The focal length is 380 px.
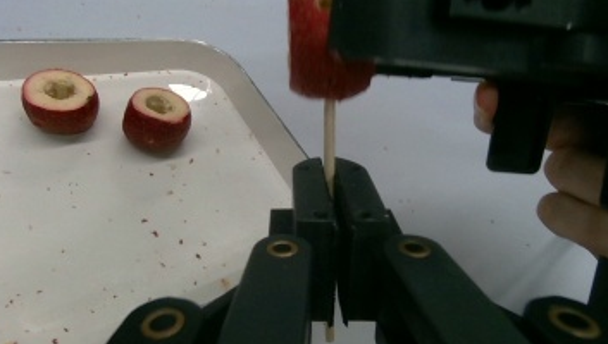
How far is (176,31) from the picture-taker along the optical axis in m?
0.252

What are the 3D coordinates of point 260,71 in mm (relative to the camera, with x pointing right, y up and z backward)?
(-31, 71, -261)

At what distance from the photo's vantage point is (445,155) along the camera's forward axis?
28.4cm

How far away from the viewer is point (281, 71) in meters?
0.271

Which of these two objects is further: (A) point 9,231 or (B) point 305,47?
(A) point 9,231

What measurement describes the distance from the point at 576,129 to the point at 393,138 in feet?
0.492

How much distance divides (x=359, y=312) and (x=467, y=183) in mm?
222

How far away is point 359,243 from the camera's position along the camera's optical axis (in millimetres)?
74

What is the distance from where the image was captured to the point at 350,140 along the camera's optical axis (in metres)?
0.250

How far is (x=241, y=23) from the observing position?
29.3cm

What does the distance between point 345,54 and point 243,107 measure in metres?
0.156

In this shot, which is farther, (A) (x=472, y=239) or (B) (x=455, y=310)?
(A) (x=472, y=239)

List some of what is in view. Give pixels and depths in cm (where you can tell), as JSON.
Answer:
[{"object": "tray", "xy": [95, 238], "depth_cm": 14.0}, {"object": "thin wooden skewer", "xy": [329, 138]}]

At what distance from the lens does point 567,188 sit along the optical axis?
0.126 meters

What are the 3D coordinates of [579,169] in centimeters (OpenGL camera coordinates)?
(8.7, 0.1, -12.1)

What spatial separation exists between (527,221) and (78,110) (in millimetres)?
285

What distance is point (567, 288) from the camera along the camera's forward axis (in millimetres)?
238

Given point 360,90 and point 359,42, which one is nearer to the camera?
point 359,42
